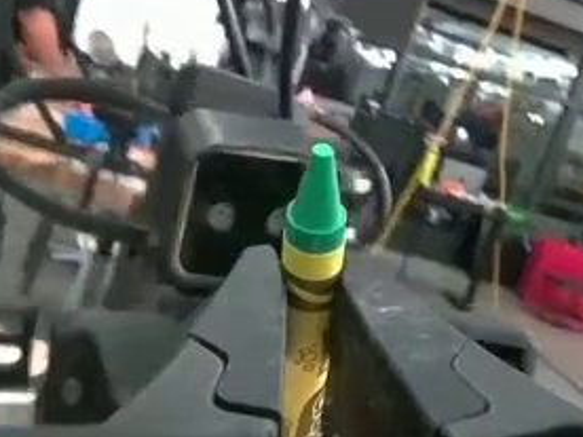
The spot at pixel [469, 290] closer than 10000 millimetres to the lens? Yes.
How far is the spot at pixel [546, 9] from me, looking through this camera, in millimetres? Roughly 4707 millimetres from the viewpoint.
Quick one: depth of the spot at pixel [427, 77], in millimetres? It's roughly 4709 millimetres from the lens.
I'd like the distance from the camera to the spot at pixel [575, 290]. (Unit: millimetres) 4715 millimetres or so.
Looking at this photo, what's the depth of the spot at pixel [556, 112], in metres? That's 4.844 metres.
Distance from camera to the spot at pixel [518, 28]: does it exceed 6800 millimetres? No.
